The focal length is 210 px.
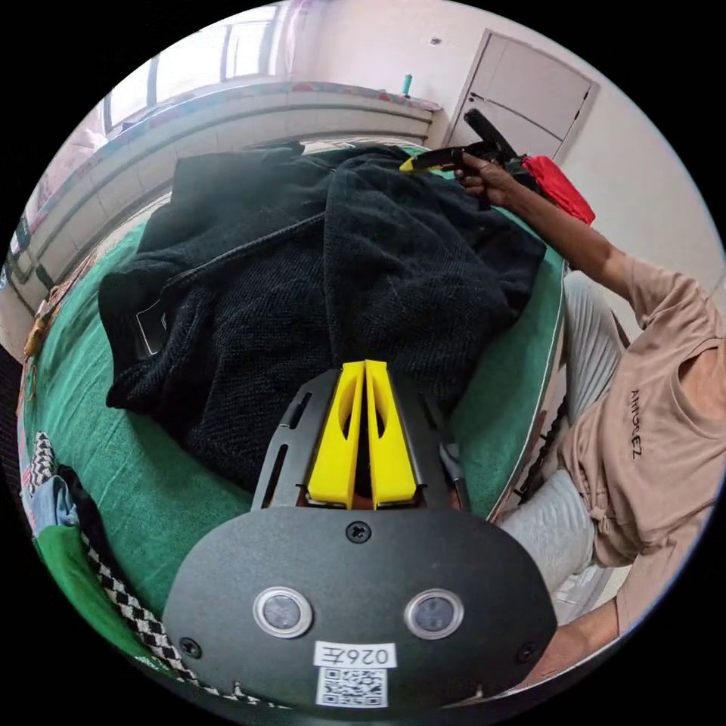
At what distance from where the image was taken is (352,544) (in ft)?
0.145

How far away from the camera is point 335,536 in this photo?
46 millimetres

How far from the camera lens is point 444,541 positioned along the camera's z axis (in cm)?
4.4

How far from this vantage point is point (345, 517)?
0.051 meters

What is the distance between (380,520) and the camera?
0.163 ft
